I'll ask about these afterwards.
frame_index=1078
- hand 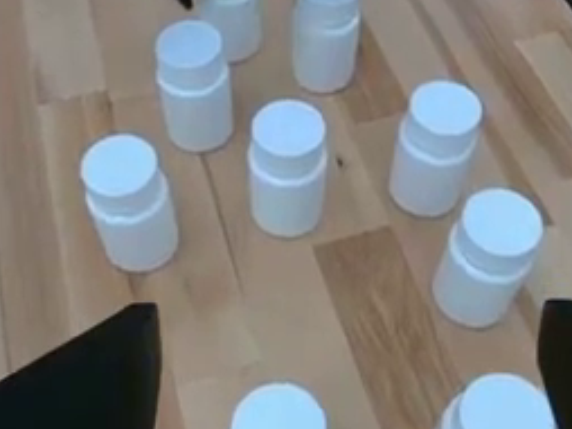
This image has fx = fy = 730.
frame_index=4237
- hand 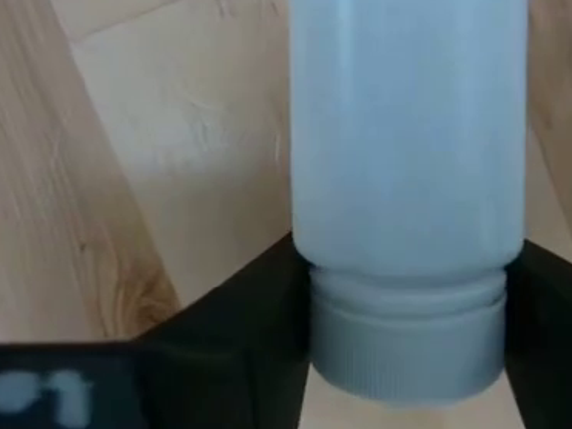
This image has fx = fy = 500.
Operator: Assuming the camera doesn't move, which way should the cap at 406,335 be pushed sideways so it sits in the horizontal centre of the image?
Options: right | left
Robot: left
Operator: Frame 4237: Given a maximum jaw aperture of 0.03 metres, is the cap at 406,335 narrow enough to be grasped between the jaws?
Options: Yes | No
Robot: Yes
